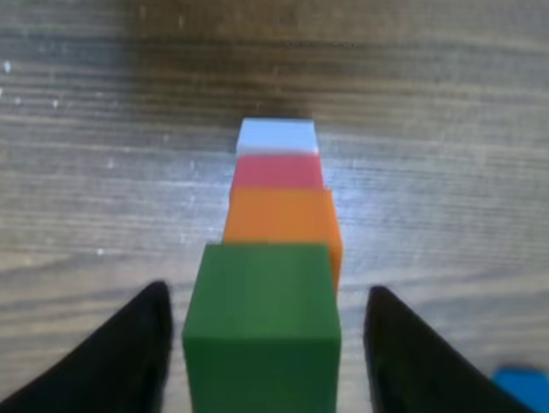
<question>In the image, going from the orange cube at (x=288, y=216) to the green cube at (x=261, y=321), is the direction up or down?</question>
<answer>Down</answer>
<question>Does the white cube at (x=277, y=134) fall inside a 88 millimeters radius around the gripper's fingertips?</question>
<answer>Yes</answer>
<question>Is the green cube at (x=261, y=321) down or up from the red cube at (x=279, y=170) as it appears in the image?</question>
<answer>Down</answer>
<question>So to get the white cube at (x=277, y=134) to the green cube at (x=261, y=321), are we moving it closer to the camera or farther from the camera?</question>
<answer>Closer</answer>
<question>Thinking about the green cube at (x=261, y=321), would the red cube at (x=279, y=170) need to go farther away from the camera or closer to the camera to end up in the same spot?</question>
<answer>Closer</answer>
